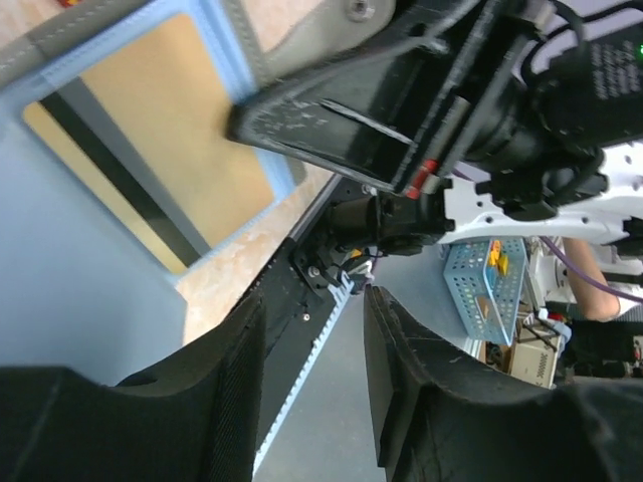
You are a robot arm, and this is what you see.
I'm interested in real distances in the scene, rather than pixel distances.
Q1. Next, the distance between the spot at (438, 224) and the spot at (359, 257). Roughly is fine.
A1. 139 millimetres.

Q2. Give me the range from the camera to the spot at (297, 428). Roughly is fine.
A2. 470 millimetres.

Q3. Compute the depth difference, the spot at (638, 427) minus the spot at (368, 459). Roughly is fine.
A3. -543 millimetres.

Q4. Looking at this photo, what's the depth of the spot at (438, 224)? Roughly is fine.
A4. 453 millimetres.

